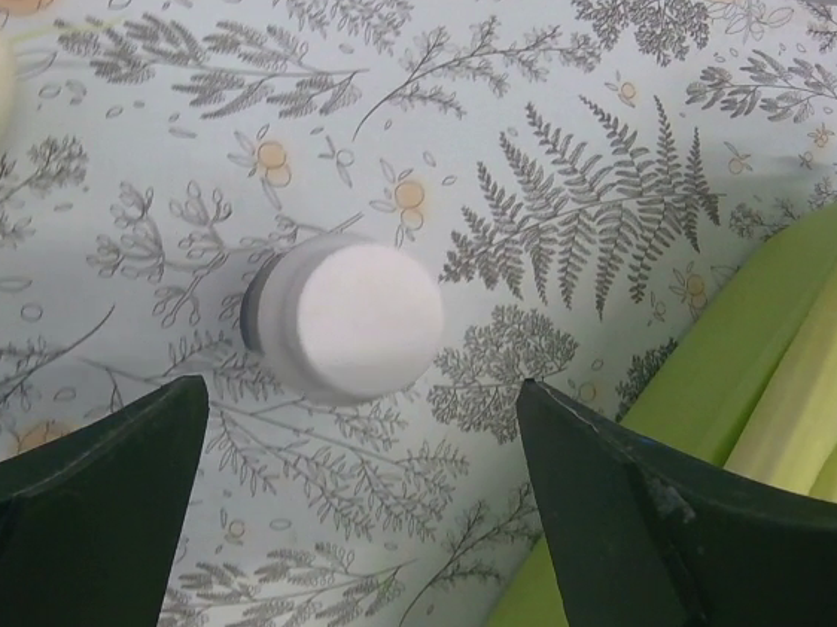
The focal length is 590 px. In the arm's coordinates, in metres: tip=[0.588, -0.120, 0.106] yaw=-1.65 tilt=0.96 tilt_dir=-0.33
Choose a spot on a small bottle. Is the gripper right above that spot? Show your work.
Small bottle: at (352, 325)
Going straight down, the gripper lands at: (362, 393)
Error right in the image ≈ -0.005 m
Error up in the image ≈ 0.017 m
Image right, in the arm's axes = (cos(yaw), sin(yaw)) = (cos(-1.65), sin(-1.65)) = (-0.079, -0.997)
Image up, in the arm's axes = (-sin(yaw), cos(yaw)) = (0.997, -0.079)
Move = error right × image right + error up × image up = -0.005 × (-0.079, -0.997) + 0.017 × (0.997, -0.079) = (0.017, 0.004) m
New position = tip + move = (0.588, -0.120) + (0.017, 0.004) = (0.605, -0.116) m
Distance to move = √(0.017² + 0.004²) = 0.017 m
Lined up (within 0.02 m)? 0.017 < 0.02, so yes
